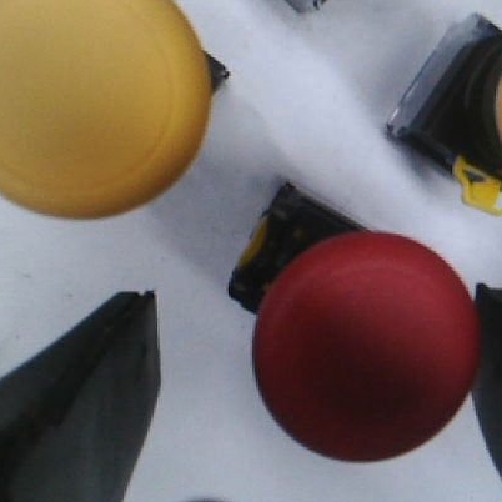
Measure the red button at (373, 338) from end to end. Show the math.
True size ≈ 3.8 cm
Edges: (284, 428), (446, 265)
Size in pixels = √((446 - 284)² + (428 - 265)²) = 230 px
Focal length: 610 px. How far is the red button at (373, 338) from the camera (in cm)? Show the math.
Depth = focal length · true size / size in pixels = 610 · 3.8 / 230 = 10.1 cm
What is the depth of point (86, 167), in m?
0.09
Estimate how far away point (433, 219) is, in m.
0.18
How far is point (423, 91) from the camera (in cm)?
15.6
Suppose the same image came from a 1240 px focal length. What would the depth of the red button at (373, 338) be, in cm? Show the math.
Depth = focal length · true size / size in pixels = 1240 · 3.8 / 230 = 20.5 cm
